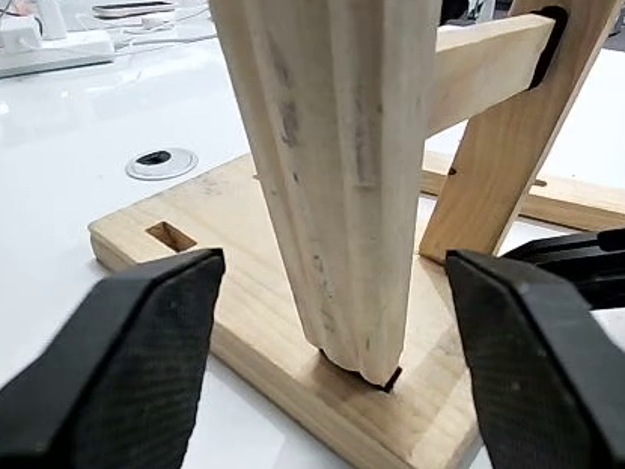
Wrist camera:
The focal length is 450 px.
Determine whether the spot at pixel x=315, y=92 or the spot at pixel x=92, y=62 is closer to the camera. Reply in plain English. Comparing how far the spot at pixel x=315, y=92 and the spot at pixel x=92, y=62 are from the camera, the nearer is the spot at pixel x=315, y=92.
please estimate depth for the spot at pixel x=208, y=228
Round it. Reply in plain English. The spot at pixel x=208, y=228 sits 27 cm from the camera.
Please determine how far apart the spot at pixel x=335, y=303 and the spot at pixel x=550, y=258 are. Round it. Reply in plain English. The estimated distance from the spot at pixel x=550, y=258 to the spot at pixel x=335, y=303 is 12 cm.
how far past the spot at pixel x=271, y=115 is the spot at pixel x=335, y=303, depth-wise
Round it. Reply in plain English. Behind the spot at pixel x=271, y=115, at a greater camera distance, sits the spot at pixel x=335, y=303, by 4 cm.
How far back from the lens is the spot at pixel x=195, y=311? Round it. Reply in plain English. By my estimate, the spot at pixel x=195, y=311 is 9 cm from the camera.
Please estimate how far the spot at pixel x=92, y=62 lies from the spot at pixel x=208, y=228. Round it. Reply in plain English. The distance of the spot at pixel x=92, y=62 from the spot at pixel x=208, y=228 is about 53 cm.
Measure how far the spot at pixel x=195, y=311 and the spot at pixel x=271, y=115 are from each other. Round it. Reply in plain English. The spot at pixel x=271, y=115 lies at a distance from the spot at pixel x=195, y=311 of about 4 cm.
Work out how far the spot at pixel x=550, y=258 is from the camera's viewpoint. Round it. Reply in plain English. The distance between the camera and the spot at pixel x=550, y=258 comes out to 20 cm.
